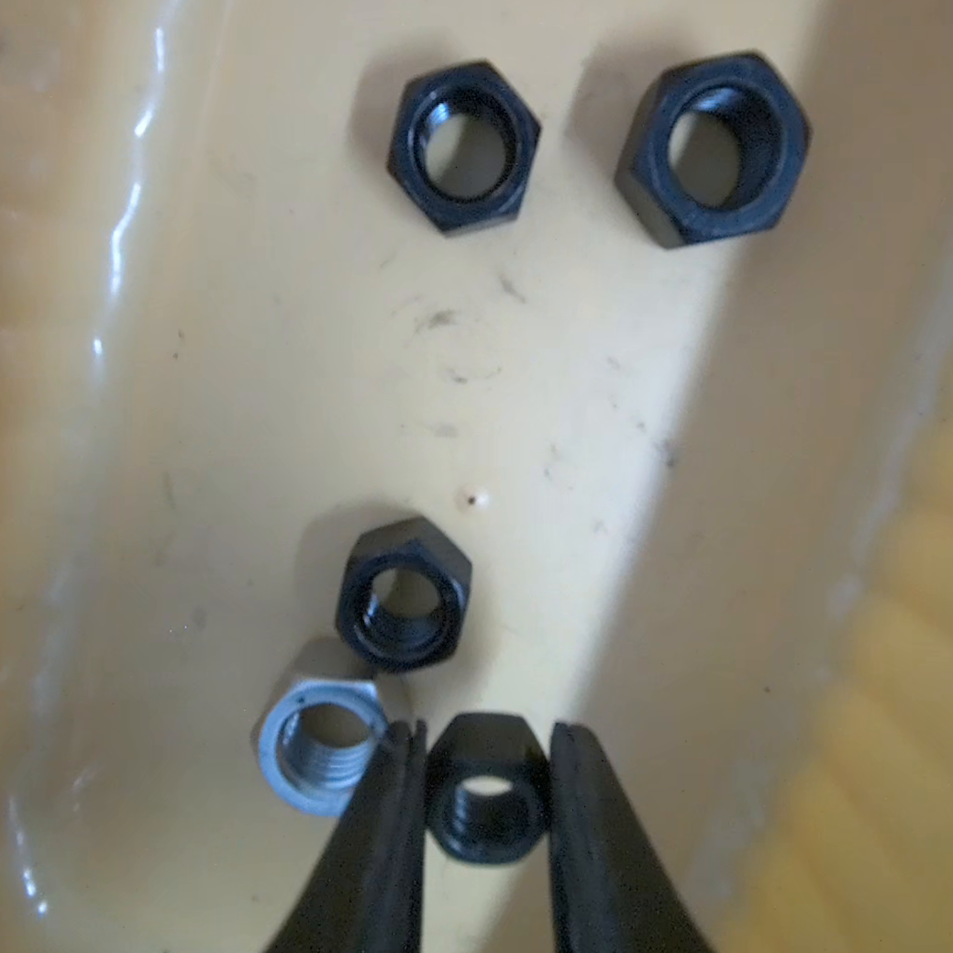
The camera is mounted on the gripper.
**Question:** For this frame, decide whether the end effector is aligned with the silver nut at pixel (x=322, y=754) to within 2 centimeters.
**Answer:** no

**Question:** How far away is the black nut at pixel (x=487, y=799) from the hand's fingertips in cm? Digits only.
**Answer:** 0.5

**Question:** How far forward is the silver nut at pixel (x=322, y=754), measured from the fingertips along where the gripper points in cm? Digits only.
**Answer:** 1.1

